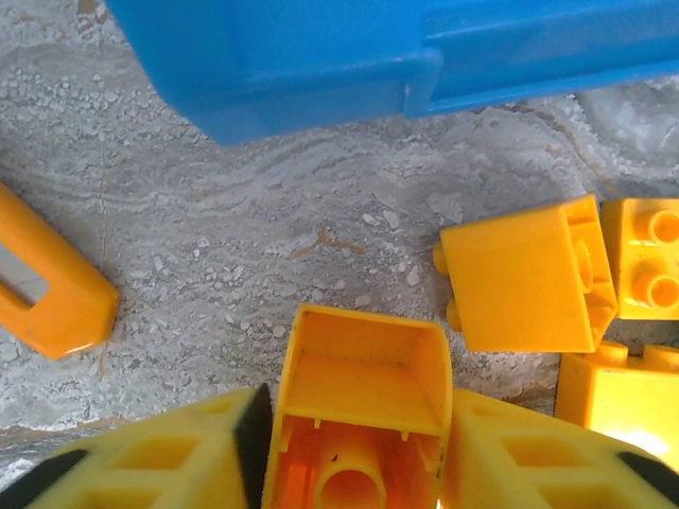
Measured from the camera, the point at (136, 485) is 58 millimetres away.
Taking depth into account, the point at (223, 210) and the point at (563, 252) are 84 millimetres apart.
The distance between the lens and the point at (596, 337) is 98 millimetres.
The vector from the point at (524, 200) to the point at (249, 282) has a length of 79 millimetres.
The point at (223, 210) is at a depth of 114 millimetres.
In this image, the depth of the point at (628, 101) is roughly 114 millimetres.
The actual distance between the point at (628, 101) and the point at (136, 485) is close to 143 millimetres.
Comparing how far the point at (249, 282) and the point at (563, 252) are from the camera, the farther is the point at (249, 282).
